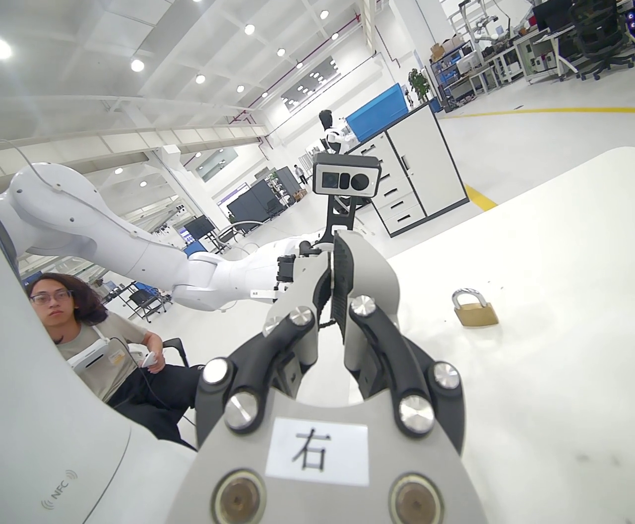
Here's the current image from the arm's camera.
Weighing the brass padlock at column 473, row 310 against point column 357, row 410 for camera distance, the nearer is point column 357, row 410.
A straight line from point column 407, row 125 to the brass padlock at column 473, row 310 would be 184.7 cm long.
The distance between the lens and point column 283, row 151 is 692.9 cm.
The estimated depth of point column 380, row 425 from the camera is 6.4 cm.
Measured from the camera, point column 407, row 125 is 178.2 cm away.
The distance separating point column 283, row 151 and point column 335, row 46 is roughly 295.3 cm.
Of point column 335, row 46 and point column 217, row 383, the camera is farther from point column 335, row 46.
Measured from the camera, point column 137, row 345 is 101.7 cm away.
